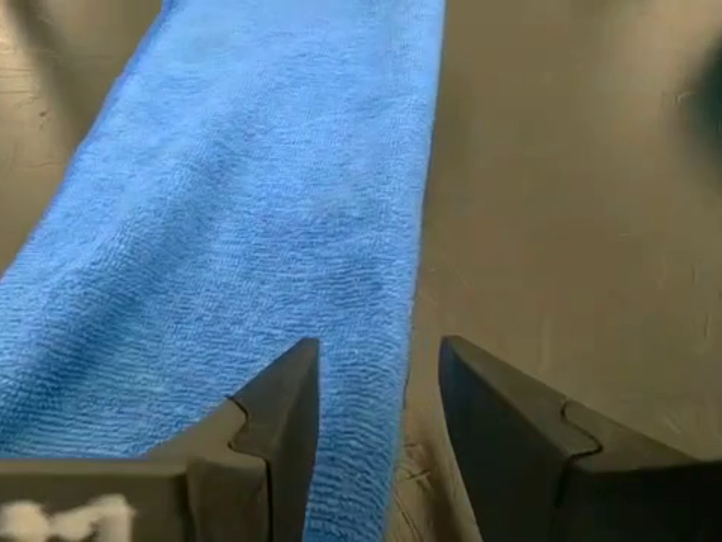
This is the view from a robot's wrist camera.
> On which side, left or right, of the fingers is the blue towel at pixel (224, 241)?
left
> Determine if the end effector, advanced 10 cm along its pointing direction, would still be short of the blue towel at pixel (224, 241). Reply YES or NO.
NO
